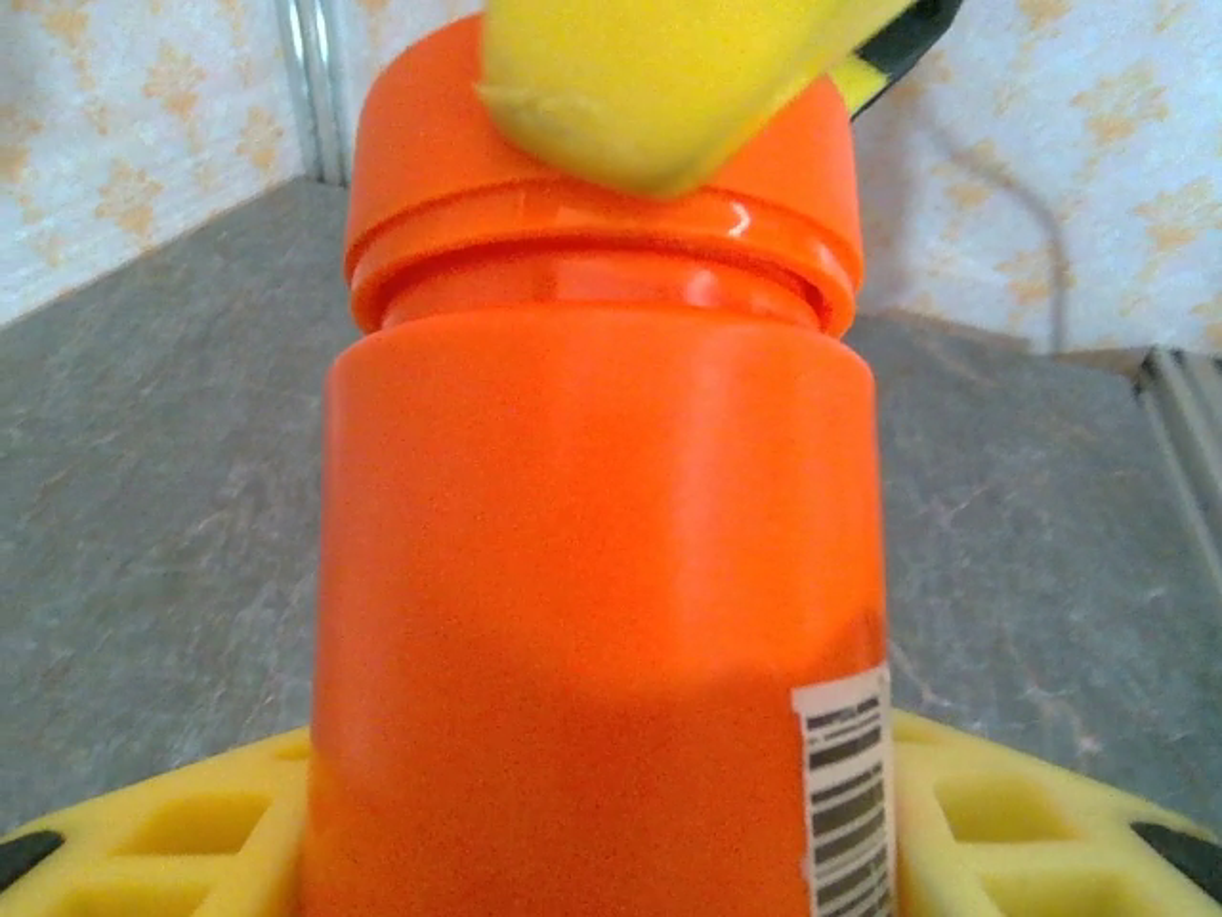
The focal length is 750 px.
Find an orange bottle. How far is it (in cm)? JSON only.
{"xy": [594, 633], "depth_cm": 4.8}
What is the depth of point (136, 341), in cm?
46.6
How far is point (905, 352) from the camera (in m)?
0.542
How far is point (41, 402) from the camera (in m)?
0.415
